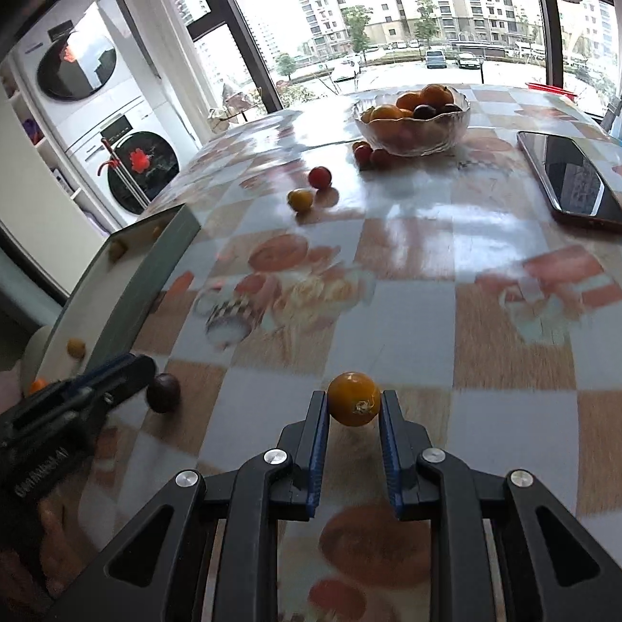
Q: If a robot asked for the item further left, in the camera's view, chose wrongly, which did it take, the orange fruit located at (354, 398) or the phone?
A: the phone
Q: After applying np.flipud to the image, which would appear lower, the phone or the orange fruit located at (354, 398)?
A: the phone
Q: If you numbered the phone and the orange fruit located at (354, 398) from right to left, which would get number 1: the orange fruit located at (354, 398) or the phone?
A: the phone
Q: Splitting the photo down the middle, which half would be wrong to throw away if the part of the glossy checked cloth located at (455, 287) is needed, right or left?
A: right
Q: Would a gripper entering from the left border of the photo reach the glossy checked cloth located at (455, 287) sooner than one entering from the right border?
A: no
